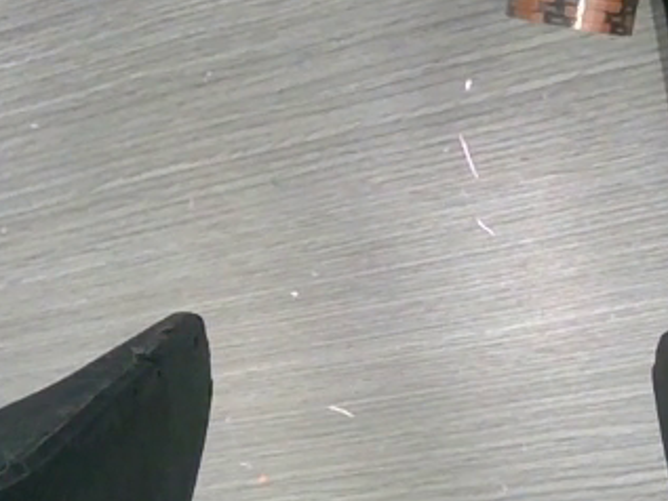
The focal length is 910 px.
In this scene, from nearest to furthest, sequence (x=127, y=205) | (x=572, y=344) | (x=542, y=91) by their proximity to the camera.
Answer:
(x=542, y=91), (x=572, y=344), (x=127, y=205)

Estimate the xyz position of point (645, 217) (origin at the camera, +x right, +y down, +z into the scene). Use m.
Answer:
(0.109, -0.011, 0.307)

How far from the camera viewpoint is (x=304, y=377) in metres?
0.36

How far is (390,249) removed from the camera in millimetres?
335

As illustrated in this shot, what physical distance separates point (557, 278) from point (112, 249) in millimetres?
170

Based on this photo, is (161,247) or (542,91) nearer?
(542,91)

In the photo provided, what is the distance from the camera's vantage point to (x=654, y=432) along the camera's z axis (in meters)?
0.33

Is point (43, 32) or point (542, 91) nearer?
point (542, 91)

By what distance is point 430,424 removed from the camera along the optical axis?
0.35 metres

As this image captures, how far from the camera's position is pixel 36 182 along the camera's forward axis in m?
0.36

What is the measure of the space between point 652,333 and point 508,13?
0.423 ft

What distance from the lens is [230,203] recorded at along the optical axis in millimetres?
346

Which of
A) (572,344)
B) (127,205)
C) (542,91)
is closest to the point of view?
(542,91)

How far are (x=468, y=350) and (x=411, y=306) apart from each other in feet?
0.09

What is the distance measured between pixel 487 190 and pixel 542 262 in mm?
33

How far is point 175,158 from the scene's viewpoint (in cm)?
34.6

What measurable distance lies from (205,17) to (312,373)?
139 mm

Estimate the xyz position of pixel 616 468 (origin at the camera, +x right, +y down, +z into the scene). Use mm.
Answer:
(108, 83, 339)

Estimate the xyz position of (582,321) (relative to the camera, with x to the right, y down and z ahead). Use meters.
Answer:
(0.091, 0.026, 0.325)

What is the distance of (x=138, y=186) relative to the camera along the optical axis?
0.35 metres

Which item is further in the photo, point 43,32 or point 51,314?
point 51,314

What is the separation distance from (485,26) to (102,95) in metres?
0.14

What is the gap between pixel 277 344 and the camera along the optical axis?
36.0cm
